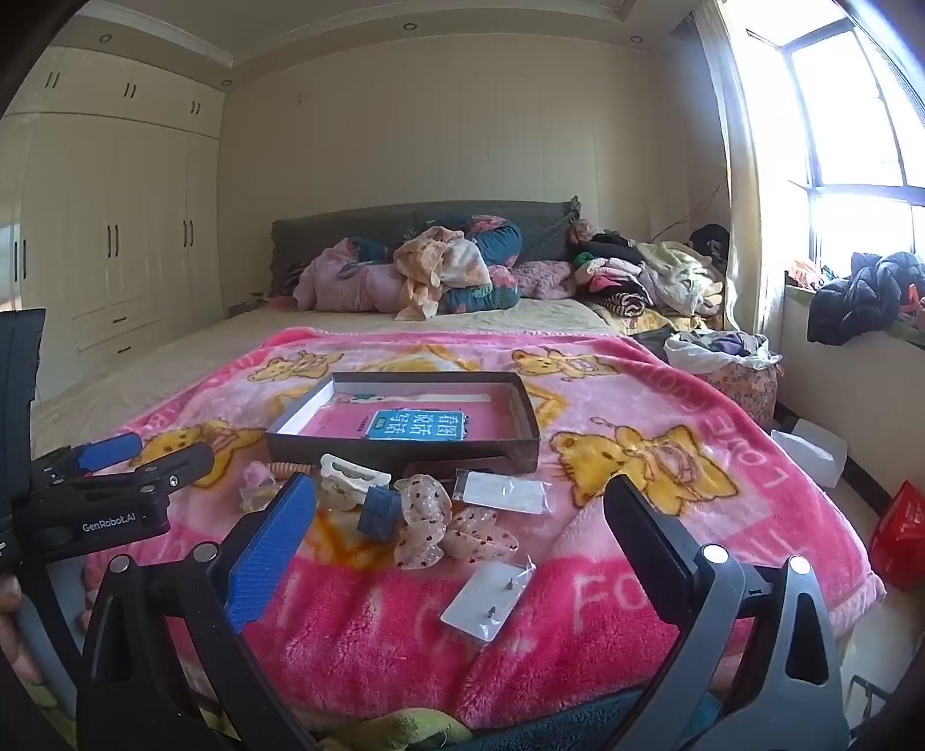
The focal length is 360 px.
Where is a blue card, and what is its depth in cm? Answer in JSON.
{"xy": [390, 423], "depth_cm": 45.5}
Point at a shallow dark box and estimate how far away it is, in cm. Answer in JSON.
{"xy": [390, 457], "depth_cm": 34.7}
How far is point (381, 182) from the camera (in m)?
2.23
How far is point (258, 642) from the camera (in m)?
0.16
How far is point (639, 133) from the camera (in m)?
1.91
